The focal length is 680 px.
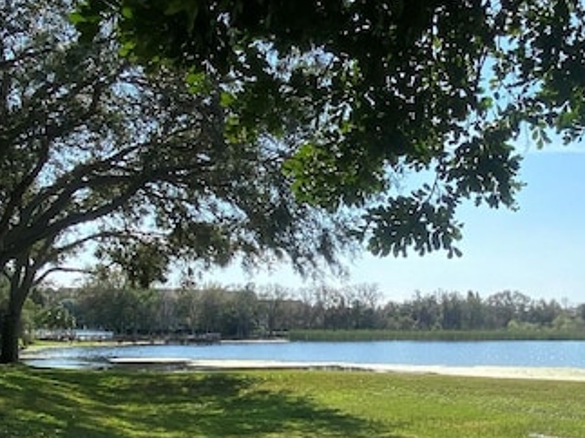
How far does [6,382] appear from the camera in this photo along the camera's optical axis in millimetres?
11326

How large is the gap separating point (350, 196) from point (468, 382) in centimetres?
1307

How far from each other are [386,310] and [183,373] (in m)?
45.2

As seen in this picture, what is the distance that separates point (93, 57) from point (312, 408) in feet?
22.7

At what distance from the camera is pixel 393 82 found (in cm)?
213

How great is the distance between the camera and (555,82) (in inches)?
85.3

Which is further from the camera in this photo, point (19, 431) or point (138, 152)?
point (138, 152)

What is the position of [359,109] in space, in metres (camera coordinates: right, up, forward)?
(0.21, 0.34, 2.14)

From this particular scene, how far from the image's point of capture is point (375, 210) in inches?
89.5

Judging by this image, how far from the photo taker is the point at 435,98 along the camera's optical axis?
2186 mm

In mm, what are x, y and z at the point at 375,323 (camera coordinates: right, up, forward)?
(7449, -9274, 59343)

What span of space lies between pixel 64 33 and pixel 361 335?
45641 millimetres

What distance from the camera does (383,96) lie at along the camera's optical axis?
6.85 ft

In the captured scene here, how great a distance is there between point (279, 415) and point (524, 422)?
11.5ft

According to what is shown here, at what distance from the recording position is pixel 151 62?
191 cm

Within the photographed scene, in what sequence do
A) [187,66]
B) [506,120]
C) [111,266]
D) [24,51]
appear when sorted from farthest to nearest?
[111,266]
[24,51]
[506,120]
[187,66]

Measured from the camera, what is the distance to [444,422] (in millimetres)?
8937

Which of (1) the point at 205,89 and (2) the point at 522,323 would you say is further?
(2) the point at 522,323

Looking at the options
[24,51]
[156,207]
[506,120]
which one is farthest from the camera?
[156,207]

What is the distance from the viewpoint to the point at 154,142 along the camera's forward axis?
15271 mm

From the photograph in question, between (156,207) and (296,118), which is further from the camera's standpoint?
(156,207)

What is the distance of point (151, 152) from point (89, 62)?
10.2 feet

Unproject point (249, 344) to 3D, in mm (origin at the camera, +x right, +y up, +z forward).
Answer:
(-3192, -9588, 51579)
